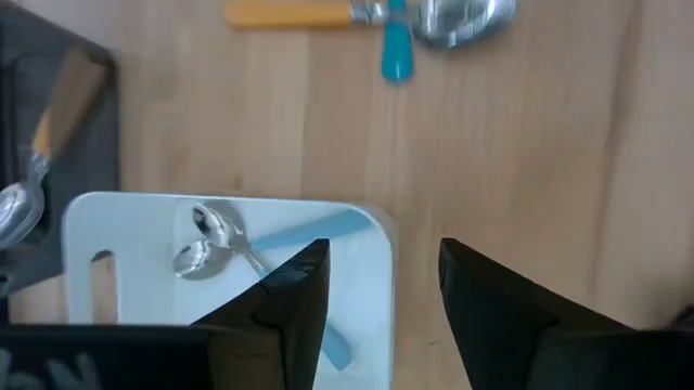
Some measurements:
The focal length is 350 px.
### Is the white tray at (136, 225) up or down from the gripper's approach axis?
Down

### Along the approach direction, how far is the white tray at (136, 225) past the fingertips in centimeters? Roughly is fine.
12 centimetres

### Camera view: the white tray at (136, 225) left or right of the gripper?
Left

